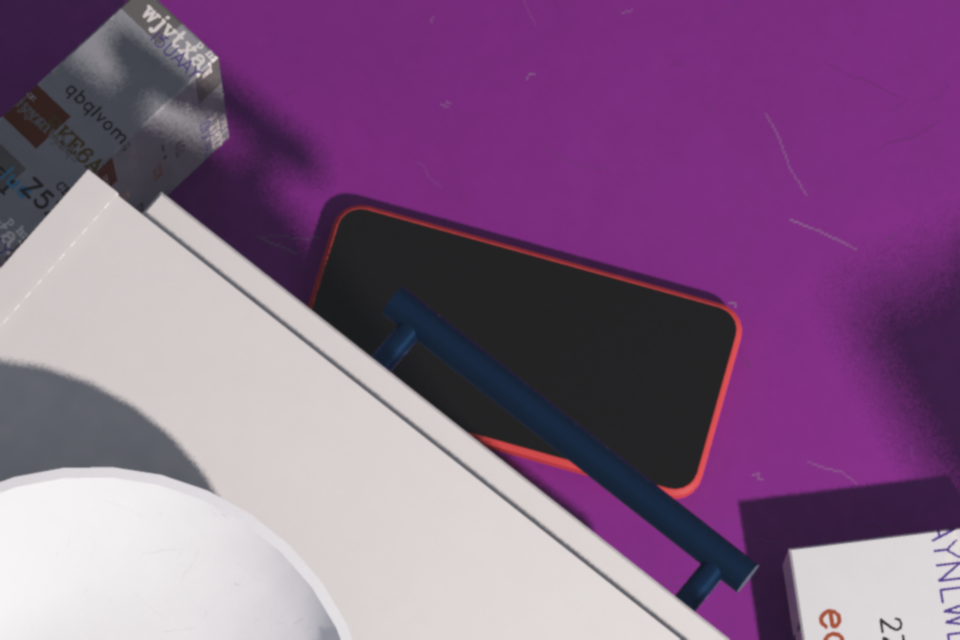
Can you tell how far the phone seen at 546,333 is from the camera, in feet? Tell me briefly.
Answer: It's about 4.9 feet away.
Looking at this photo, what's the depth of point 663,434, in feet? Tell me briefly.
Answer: 4.8 feet, roughly.
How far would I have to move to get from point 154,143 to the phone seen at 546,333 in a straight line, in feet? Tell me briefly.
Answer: ~0.5 feet
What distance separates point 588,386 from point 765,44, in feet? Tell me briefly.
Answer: Estimated: 0.5 feet.
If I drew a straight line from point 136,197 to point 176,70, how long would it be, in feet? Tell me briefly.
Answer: roughly 0.2 feet
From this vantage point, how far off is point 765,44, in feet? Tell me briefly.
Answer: Somewhere near 5.0 feet.
